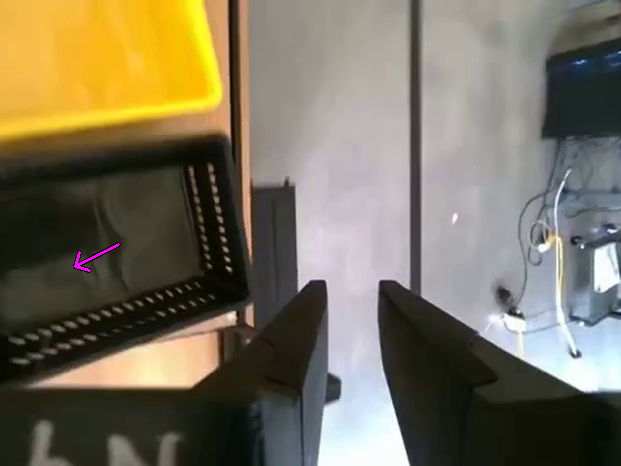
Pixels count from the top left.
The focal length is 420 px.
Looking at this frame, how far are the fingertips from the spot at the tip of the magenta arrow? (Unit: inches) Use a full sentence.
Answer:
The straight-line distance between the gripper tips and the spot at the tip of the magenta arrow is 9.3 in.
